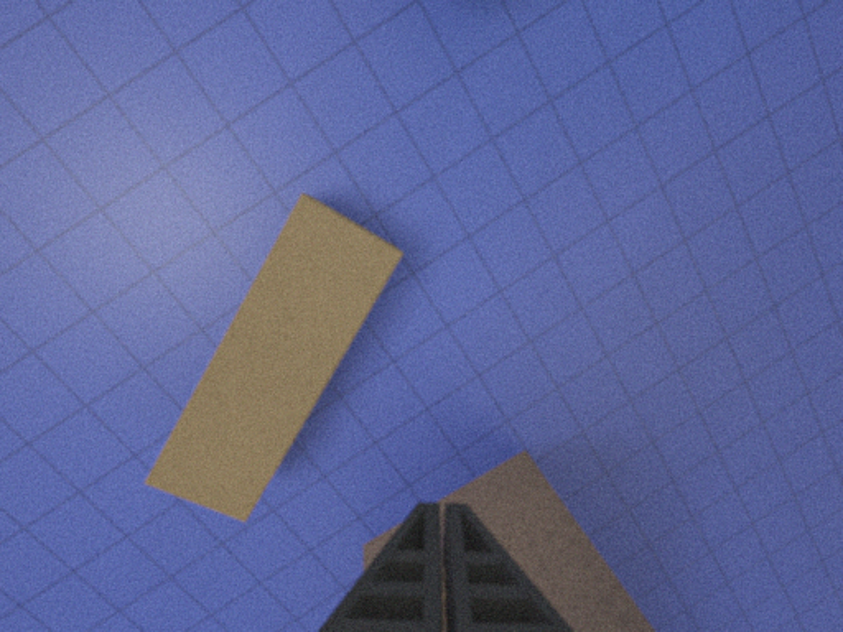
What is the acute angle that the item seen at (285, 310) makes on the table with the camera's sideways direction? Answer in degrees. ~59 degrees
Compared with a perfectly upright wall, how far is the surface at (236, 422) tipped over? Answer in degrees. ~90 degrees
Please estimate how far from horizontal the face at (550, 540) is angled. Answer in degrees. ~90 degrees
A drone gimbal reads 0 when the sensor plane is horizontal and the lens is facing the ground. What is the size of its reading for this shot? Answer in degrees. ~16 degrees
